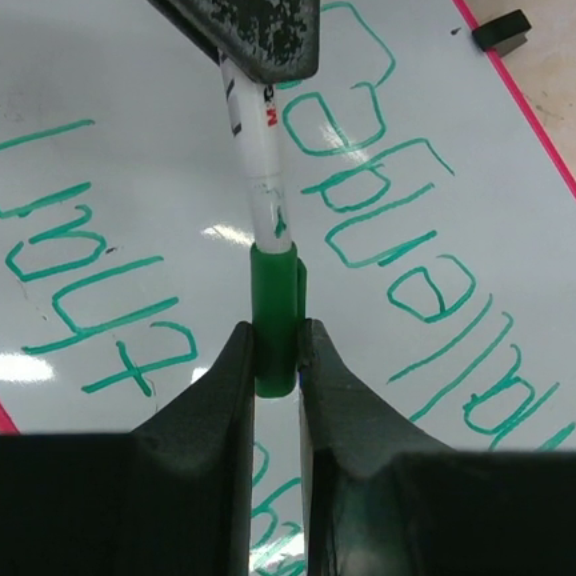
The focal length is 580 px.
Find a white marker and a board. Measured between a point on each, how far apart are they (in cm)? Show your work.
White marker: pixel (252, 112), depth ≈ 11.4 cm
Board: pixel (2, 99), depth ≈ 23.2 cm
Gap across the image ≈ 11.3 cm
Depth gap = 23.2 - 11.4 = 11.8 cm
Total distance = √(gap across the image² + depth gap²) = √(11.3² + 11.8²) = 16.3 cm
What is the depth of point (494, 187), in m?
0.299
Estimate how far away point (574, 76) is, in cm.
32.9
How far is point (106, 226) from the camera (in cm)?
23.7
